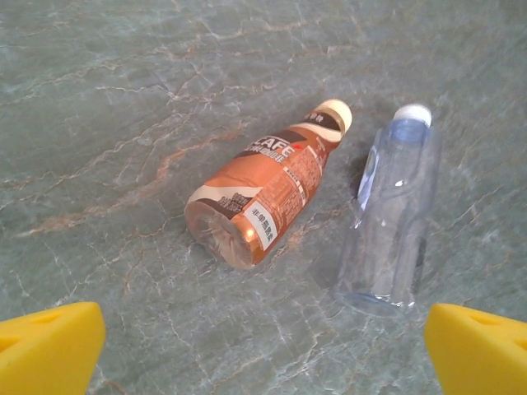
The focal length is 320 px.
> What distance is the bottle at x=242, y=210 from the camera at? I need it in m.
The bottle at x=242, y=210 sits about 0.180 meters away.
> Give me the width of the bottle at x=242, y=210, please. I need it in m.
0.054 meters
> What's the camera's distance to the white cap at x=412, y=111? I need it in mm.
Maybe 280 millimeters.
